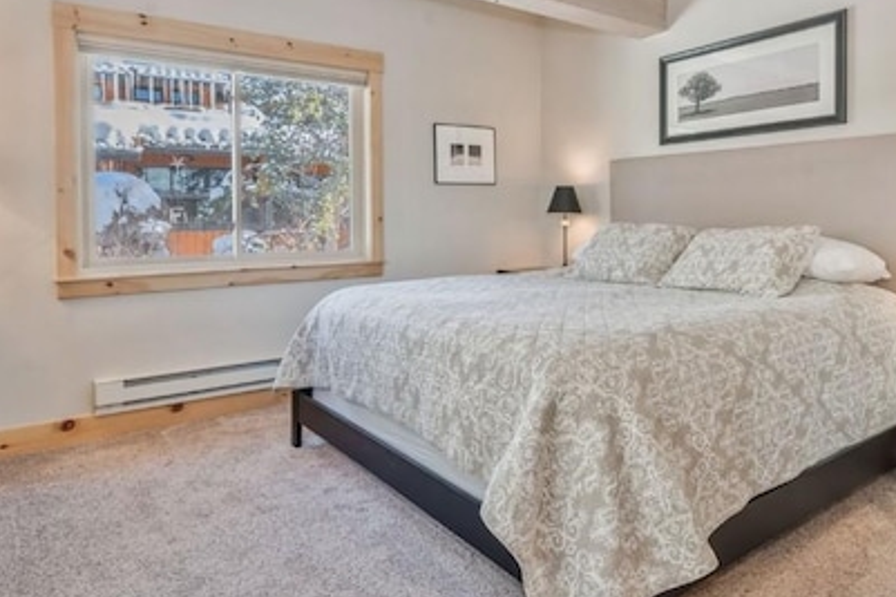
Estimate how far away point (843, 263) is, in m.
2.76
